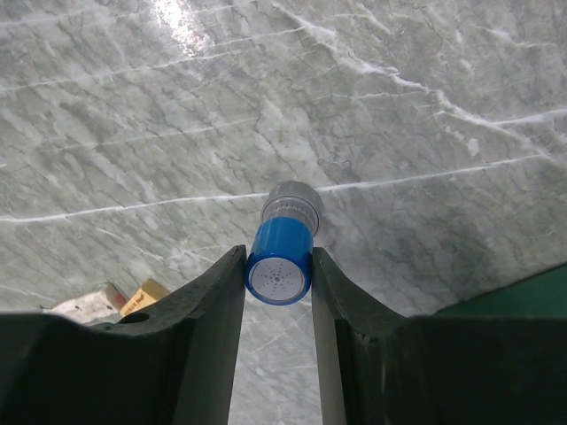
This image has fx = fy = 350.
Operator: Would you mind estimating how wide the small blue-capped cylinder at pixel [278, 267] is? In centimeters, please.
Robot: 2.4
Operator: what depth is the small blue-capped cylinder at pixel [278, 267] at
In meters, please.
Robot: 0.135
